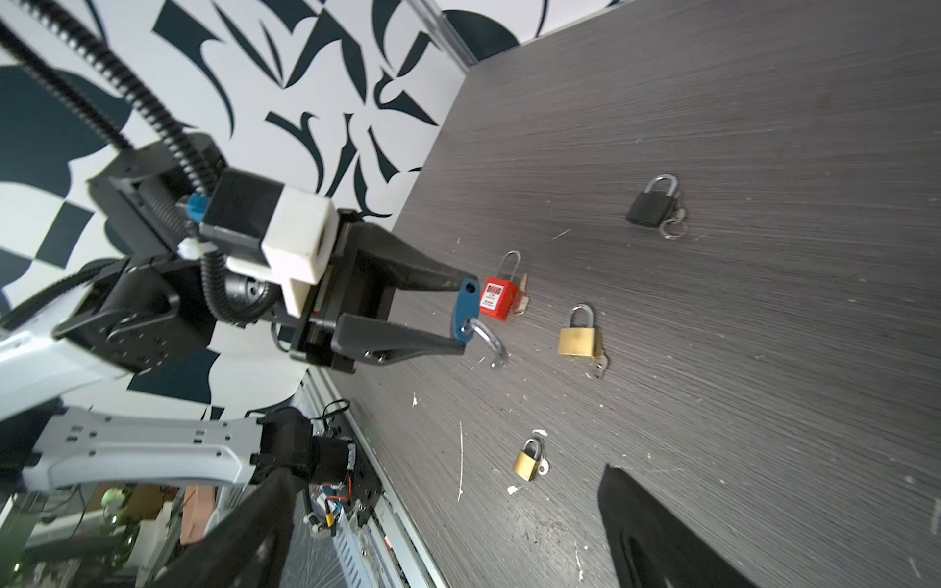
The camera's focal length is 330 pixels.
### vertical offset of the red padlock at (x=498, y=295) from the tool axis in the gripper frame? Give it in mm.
It's 96 mm down.

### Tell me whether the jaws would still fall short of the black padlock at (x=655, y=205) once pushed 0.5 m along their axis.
no

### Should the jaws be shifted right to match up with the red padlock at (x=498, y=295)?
yes

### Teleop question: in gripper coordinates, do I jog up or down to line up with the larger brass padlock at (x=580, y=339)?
Move the gripper down.

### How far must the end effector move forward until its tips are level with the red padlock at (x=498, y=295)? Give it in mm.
About 306 mm along the axis.

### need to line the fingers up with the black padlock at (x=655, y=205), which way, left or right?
Looks like right.

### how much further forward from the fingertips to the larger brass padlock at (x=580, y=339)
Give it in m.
0.210 m more.

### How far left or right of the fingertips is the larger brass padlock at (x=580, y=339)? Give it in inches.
Probably 5.2 in to the right.

